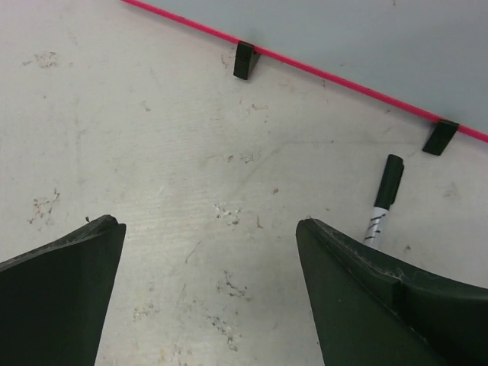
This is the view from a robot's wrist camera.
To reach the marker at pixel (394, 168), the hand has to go right.
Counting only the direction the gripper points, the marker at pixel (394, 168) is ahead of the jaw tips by 8.7 centimeters.
